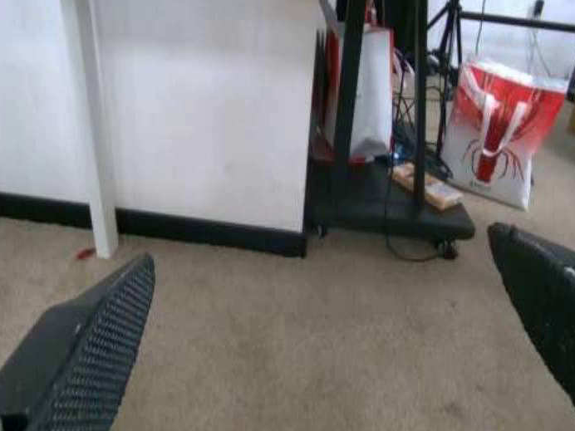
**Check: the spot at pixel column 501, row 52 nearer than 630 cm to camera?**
Yes

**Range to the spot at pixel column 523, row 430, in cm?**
64.0 cm

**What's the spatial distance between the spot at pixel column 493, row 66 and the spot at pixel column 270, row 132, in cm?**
79.4 cm

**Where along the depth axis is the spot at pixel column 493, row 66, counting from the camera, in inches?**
48.6 in

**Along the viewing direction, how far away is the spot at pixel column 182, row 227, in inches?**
36.6 in

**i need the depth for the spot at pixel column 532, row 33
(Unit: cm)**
260.5 cm

